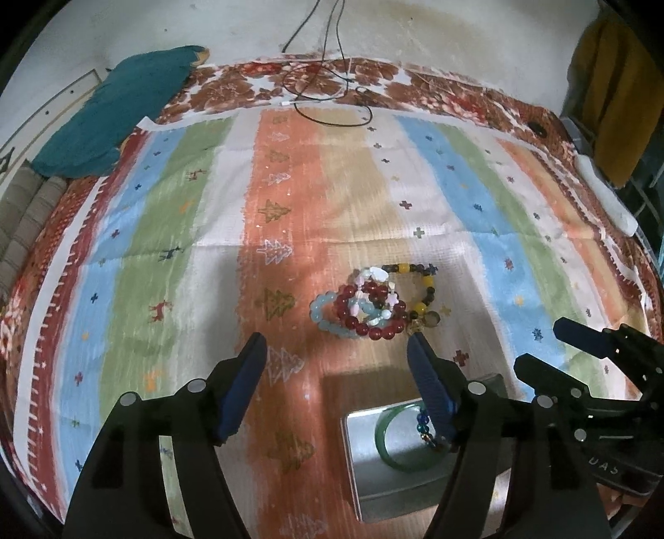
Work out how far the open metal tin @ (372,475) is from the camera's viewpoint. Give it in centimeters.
17.4 cm
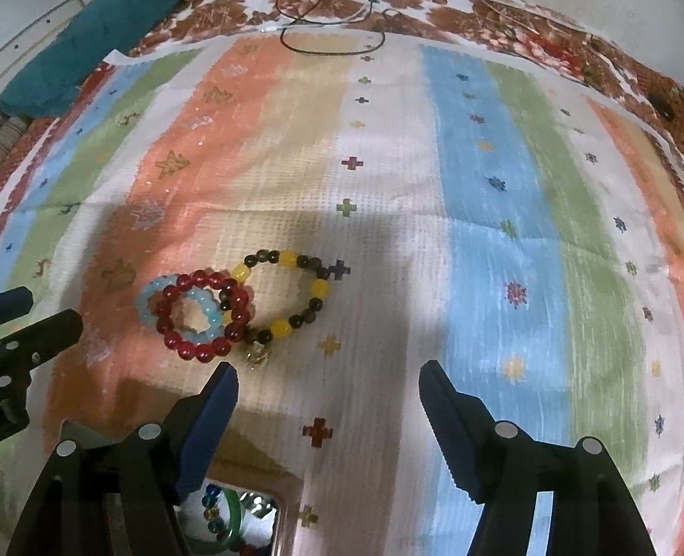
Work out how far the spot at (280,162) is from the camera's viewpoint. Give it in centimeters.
28.3 cm
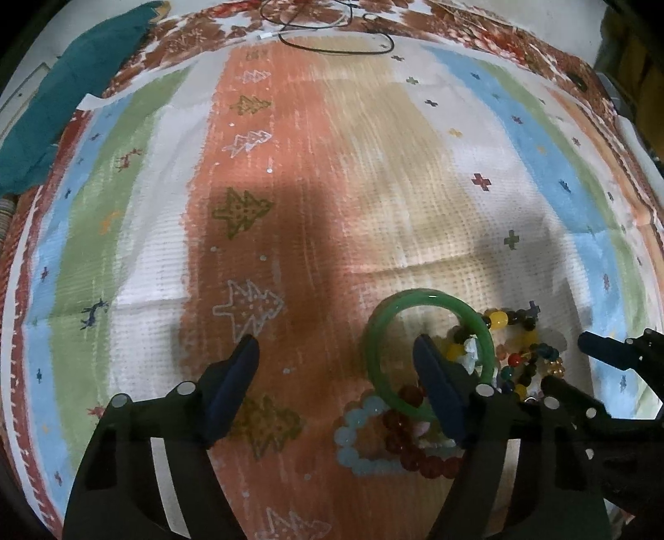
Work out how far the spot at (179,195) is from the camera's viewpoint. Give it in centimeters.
16.0 cm
